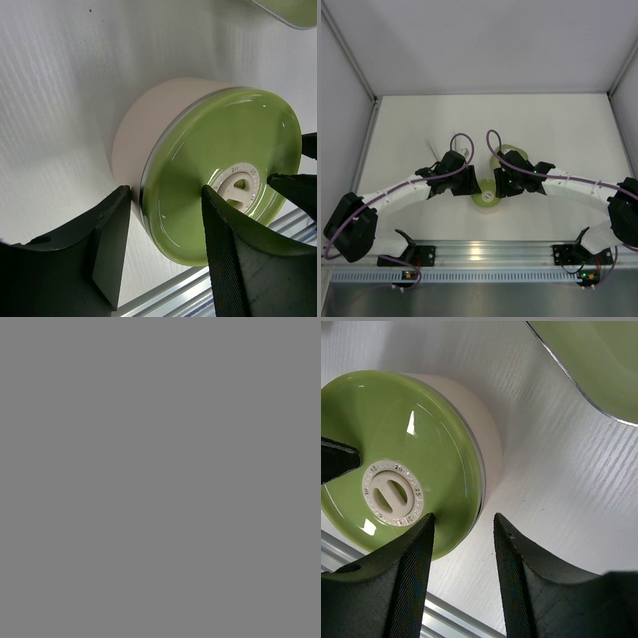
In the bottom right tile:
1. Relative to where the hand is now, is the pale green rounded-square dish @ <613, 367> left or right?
To reach the pale green rounded-square dish @ <613, 367>, the hand has to go right.
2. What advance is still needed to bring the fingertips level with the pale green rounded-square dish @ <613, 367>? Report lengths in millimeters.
Only counting the approach direction, the pale green rounded-square dish @ <613, 367> is forward of the fingertip plane by 65 millimeters.
